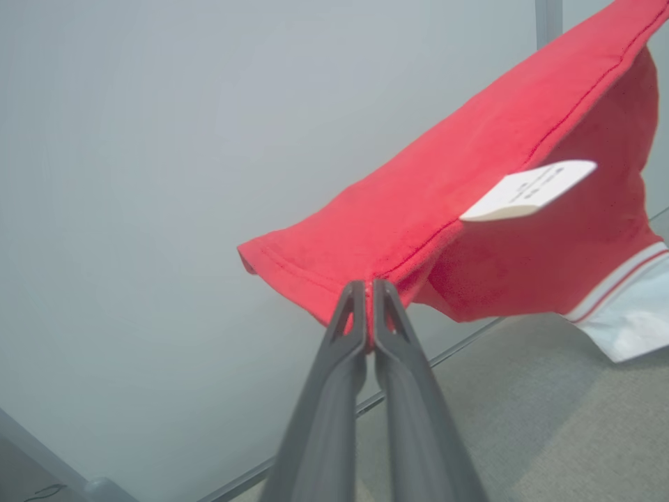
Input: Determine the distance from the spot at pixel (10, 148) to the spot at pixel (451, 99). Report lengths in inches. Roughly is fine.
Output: approximately 21 in
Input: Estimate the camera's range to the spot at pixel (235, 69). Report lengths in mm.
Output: approximately 379 mm
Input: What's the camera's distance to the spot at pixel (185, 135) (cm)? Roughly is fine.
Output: approximately 39 cm
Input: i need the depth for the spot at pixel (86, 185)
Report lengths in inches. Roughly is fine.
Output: approximately 15 in
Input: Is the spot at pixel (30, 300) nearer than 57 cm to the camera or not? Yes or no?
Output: yes
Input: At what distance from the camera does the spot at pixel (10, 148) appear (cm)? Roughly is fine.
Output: approximately 33 cm
